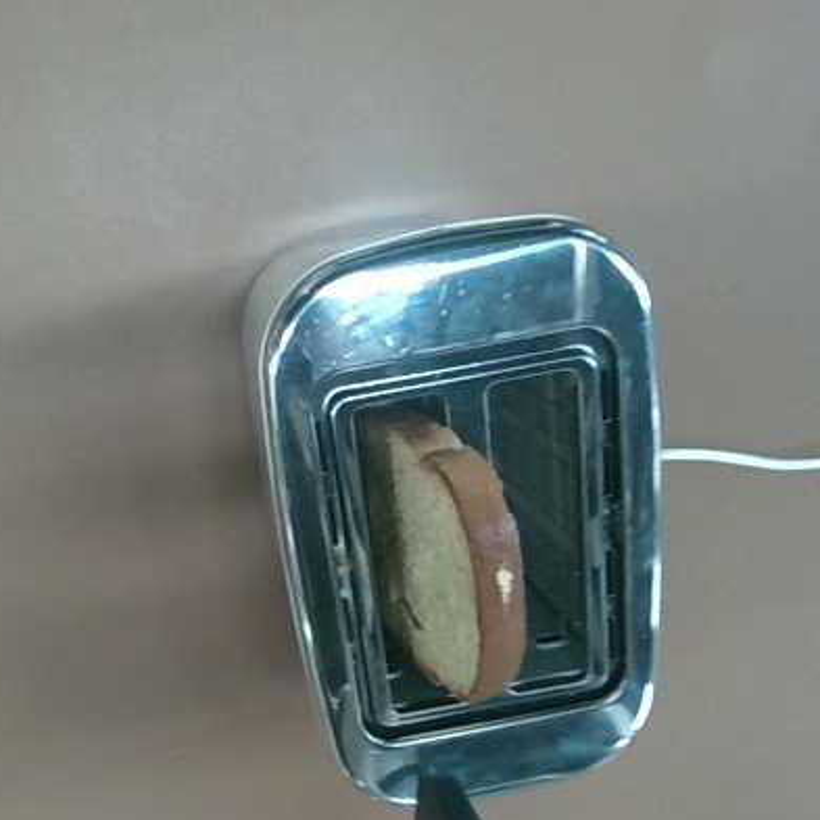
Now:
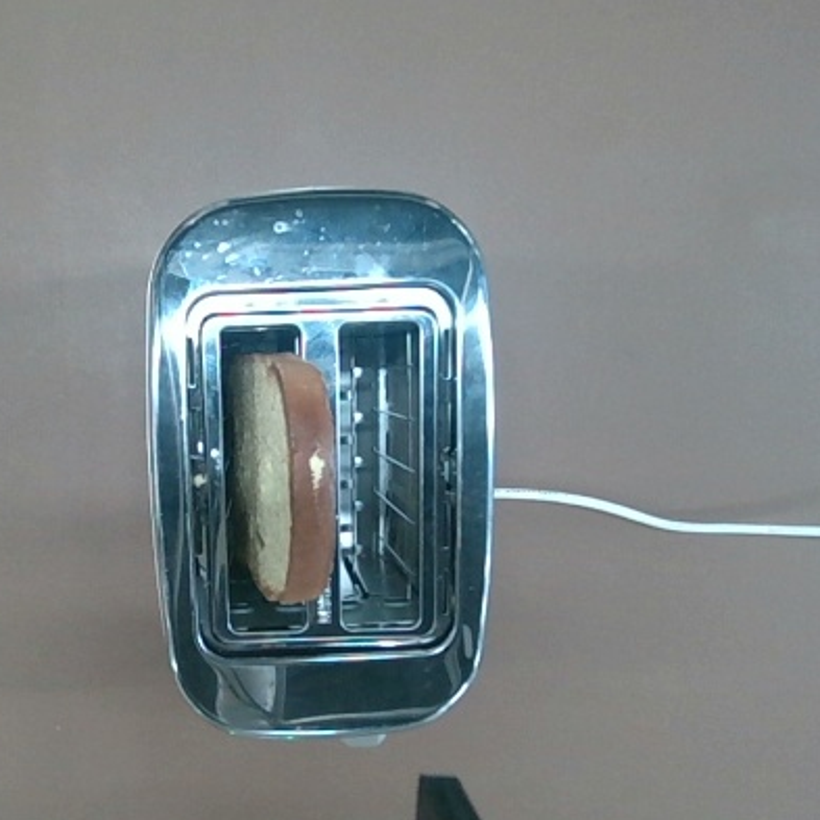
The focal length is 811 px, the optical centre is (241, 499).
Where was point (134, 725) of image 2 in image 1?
[251, 740]
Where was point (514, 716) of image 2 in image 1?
hidden
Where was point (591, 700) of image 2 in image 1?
[708, 646]
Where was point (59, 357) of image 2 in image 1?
[116, 389]
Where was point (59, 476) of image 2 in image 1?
[137, 513]
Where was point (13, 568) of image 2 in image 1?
[103, 612]
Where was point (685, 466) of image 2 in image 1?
[800, 400]
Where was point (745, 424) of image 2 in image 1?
out of view
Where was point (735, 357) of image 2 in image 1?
out of view
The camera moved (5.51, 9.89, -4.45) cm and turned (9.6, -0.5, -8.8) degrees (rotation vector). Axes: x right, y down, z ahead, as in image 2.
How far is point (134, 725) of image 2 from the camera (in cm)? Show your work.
In image 1: (251, 740)
Lens distortion: small
Corrected for the turn = (251, 740) rotated by (-9.6, 0.5, 8.8) degrees = (209, 896)
Parallax in y = 896 - 725 = 171 px
Pixels from centre = 896 - 499 = 397 px
Depth = (focal length · move down - pixels from centre · move ahead) / parallax = (811 · 9.89 - 397 · (-4.45)) / 171 = (8020.79 - (-1766.65)) / 171 = 9787.44 / 171 = 57.2 cm
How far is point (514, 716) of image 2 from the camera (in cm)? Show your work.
In image 1: hidden, so can't triangulate
Estimated depth ≈ 57.2 cm
